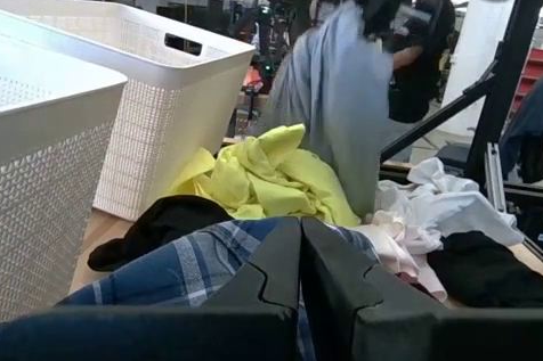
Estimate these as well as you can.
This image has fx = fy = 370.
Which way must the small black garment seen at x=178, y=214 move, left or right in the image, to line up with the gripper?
Right.
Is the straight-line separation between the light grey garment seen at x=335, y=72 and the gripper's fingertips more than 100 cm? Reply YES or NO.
NO.
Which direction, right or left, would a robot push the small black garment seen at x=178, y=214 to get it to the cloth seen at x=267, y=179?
Right.
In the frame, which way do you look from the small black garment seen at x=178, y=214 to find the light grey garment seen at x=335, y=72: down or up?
Up.
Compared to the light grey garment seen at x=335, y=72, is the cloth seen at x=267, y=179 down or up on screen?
Down.
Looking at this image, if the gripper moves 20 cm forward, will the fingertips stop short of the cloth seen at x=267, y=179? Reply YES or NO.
YES.
